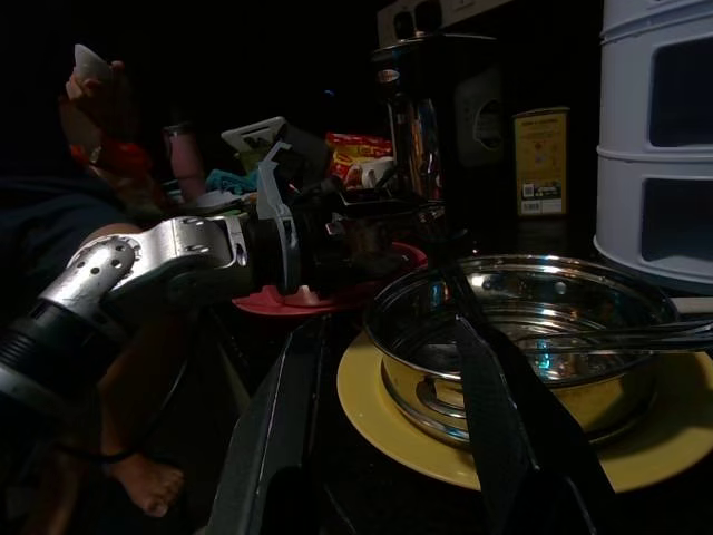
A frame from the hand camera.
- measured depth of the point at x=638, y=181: 15.0 in
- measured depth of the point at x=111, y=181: 39.5 in
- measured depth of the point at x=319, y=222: 12.9 in
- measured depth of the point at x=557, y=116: 23.4 in
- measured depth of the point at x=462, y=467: 8.3 in
